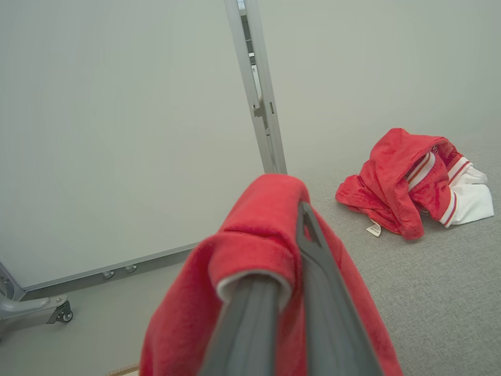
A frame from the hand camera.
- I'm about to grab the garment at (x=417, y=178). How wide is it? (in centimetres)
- 15.0 cm
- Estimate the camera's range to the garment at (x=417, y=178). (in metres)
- 0.341 m
